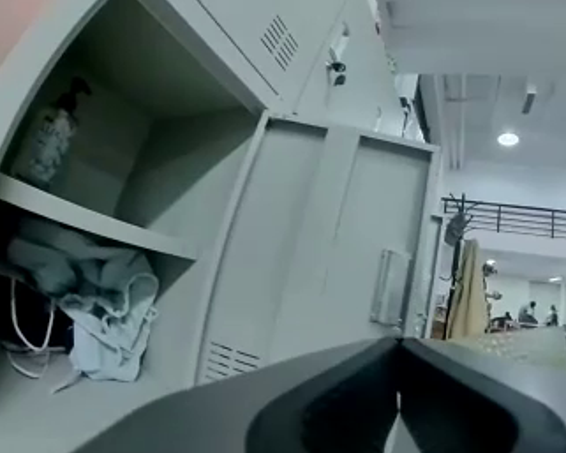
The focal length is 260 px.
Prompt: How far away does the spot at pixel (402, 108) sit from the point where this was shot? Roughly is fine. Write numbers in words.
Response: eighty-nine centimetres

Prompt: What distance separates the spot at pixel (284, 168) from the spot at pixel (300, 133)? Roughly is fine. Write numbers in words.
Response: six centimetres

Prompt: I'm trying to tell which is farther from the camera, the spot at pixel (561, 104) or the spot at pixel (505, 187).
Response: the spot at pixel (505, 187)

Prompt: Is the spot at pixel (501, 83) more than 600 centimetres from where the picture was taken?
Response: no

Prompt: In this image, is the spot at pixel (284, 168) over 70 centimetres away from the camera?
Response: no

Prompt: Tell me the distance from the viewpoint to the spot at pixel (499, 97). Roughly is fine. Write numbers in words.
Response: three hundred thirty-four centimetres

